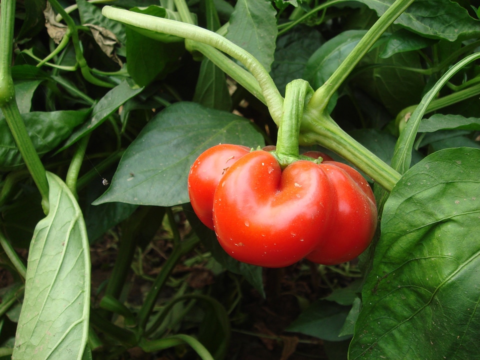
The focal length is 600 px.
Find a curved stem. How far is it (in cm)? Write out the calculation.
Location: (207, 39)
Endpoints: (105, 6), (282, 98)
Size in pixels = √((282 − 105)² + (98 − 6)²) = 199 px
True size ≈ 9.0 cm
Depth = focal length × true size ÷ size in pixels = 600 × 9.0 ÷ 199 = 27.1 cm
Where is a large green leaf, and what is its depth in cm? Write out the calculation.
Location: (173, 153)
Endpoints: (95, 204), (231, 114)
Size in pixels = √((231 − 95)² + (204 − 114)²) = 163 px
True size ≈ 8.4 cm
Depth = focal length × true size ÷ size in pixels = 600 × 8.4 ÷ 163 = 30.9 cm
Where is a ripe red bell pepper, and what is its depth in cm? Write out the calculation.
Location: (283, 206)
Endpoints: (188, 187), (374, 226)
Size in pixels = √((374 − 188)² + (226 − 187)²) = 190 px
True size ≈ 7.8 cm
Depth = focal length × true size ÷ size in pixels = 600 × 7.8 ÷ 190 = 24.6 cm
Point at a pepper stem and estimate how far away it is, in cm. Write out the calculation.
Location: (291, 121)
Endpoints: (282, 168), (300, 79)
Size in pixels = √((300 − 282)² + (168 − 79)²) = 91 px
True size ≈ 3.9 cm
Depth = focal length × true size ÷ size in pixels = 600 × 3.9 ÷ 91 = 25.7 cm
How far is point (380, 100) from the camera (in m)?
0.384
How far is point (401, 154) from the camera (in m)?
0.267
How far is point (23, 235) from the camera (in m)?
0.367
